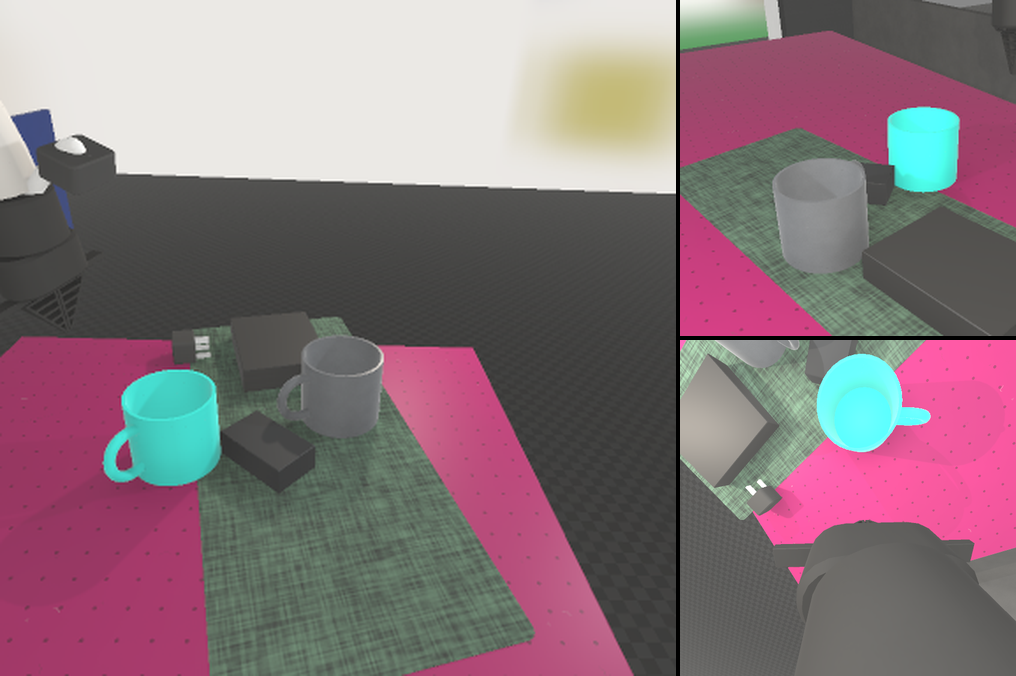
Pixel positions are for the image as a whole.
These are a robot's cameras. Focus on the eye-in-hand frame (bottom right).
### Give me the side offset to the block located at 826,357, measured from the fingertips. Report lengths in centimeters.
left: 3.9 cm

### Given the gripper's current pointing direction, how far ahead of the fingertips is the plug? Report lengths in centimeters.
11.5 cm

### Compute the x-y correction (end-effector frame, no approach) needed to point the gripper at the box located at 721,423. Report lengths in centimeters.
left: 19.1 cm; up: 10.0 cm

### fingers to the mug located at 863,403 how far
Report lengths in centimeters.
17.5 cm

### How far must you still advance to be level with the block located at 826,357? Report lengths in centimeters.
10.6 cm

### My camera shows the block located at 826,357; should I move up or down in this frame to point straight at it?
up

